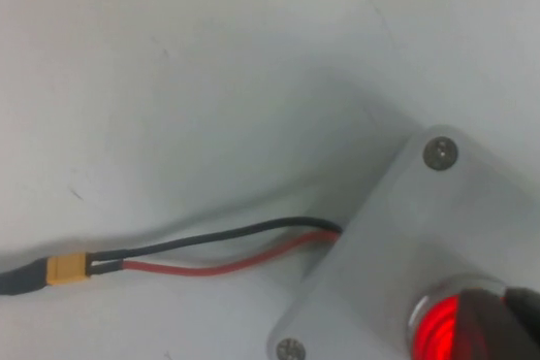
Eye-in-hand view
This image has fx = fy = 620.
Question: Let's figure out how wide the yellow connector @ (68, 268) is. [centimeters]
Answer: About 1.0 centimeters.

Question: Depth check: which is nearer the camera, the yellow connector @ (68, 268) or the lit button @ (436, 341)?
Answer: The lit button.

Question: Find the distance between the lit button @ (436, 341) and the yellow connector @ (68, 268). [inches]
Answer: About 5.6 inches.

